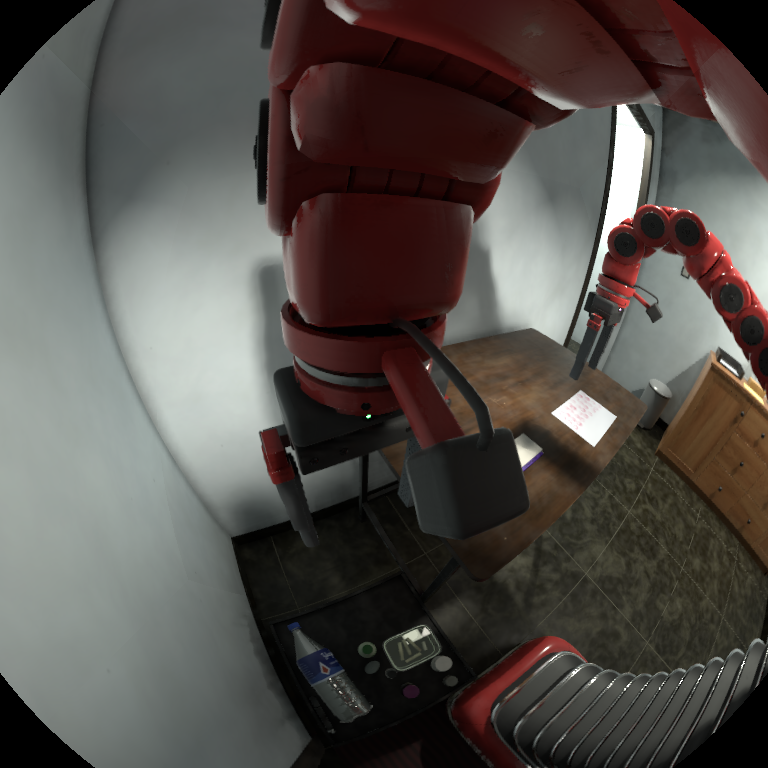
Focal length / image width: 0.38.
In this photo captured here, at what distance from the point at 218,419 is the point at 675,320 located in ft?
9.708

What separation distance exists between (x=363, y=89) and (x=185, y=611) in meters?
0.694

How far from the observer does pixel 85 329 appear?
0.973 ft

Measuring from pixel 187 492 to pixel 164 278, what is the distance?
592mm

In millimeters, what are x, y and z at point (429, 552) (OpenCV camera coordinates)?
(189, 702, 1057)

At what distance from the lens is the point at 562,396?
72.9cm

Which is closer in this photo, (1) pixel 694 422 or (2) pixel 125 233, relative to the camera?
(2) pixel 125 233

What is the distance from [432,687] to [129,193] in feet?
4.487

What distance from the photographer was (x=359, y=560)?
1.015m

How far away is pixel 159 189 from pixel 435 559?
1429mm

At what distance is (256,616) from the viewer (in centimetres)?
72.2

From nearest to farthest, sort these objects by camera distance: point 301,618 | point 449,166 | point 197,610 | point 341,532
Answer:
point 449,166 → point 197,610 → point 301,618 → point 341,532

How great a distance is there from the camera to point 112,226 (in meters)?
0.311

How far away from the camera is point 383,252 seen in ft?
0.253

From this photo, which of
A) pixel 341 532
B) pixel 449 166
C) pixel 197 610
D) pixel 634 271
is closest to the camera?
pixel 449 166

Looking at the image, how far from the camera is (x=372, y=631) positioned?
64.3 centimetres

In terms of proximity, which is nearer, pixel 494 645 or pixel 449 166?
pixel 449 166

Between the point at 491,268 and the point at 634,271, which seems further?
the point at 491,268

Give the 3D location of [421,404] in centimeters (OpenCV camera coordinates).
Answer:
(1.1, 0.6, 8.2)

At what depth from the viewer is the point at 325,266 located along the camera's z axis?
74 mm

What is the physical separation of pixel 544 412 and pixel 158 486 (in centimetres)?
95.3

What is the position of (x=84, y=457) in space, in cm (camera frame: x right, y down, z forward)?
(-42.7, 10.5, 24.4)

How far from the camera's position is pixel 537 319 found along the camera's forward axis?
1.138 meters
